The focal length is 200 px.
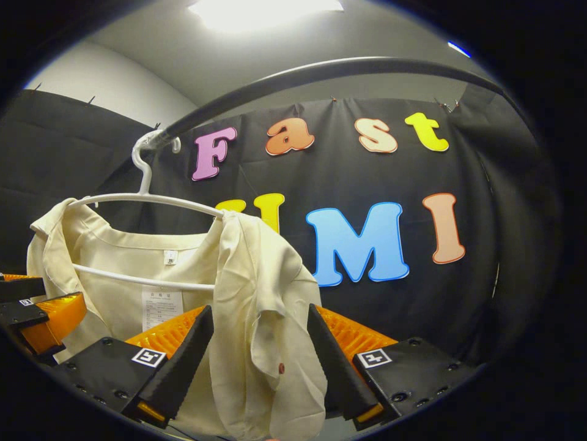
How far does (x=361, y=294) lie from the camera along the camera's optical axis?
1.905 feet

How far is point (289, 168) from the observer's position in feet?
2.549

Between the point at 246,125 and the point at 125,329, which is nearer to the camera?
the point at 125,329

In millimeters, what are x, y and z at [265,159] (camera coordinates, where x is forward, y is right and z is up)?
(817, -115, 305)

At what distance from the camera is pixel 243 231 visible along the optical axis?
194 mm

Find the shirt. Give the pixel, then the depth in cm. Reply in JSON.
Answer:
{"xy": [126, 288], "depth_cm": 14.4}

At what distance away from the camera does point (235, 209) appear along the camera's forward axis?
0.768m

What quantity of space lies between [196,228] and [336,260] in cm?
58.0

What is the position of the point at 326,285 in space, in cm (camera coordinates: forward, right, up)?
(61.0, 11.6, -23.9)

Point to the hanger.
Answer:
[145, 197]

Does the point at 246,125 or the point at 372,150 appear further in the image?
the point at 246,125

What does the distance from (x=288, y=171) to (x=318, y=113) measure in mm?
420

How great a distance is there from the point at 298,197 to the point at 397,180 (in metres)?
0.397

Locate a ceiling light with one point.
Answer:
(267, 12)

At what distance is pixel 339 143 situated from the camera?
0.764m

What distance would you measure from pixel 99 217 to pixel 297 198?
63.5cm

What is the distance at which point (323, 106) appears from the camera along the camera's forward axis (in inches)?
33.87

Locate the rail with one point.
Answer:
(328, 67)

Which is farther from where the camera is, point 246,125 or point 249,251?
point 246,125

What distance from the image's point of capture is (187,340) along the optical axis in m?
0.079

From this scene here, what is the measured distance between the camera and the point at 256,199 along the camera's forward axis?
2.500 ft
